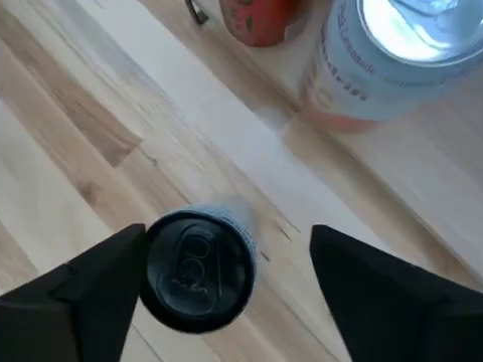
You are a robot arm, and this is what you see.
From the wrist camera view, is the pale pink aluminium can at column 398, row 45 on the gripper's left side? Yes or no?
no

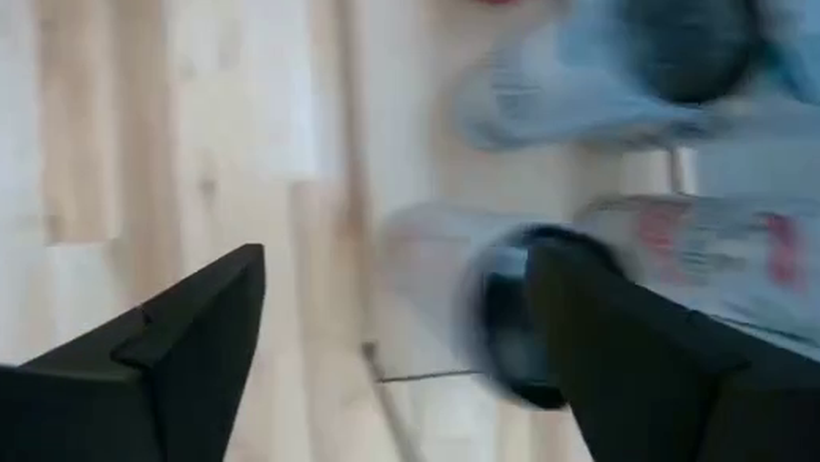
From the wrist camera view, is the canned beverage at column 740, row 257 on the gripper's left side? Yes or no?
no

